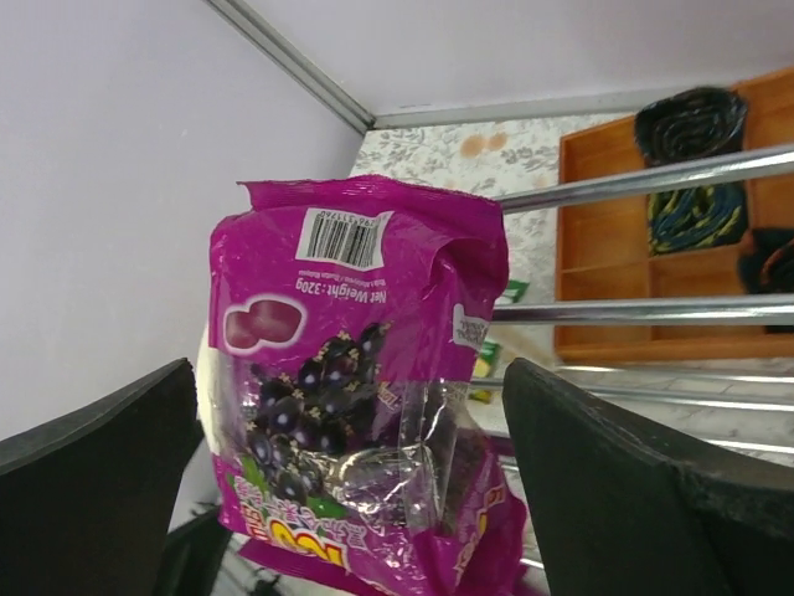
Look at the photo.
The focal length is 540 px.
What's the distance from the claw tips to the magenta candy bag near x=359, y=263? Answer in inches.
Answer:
2.6
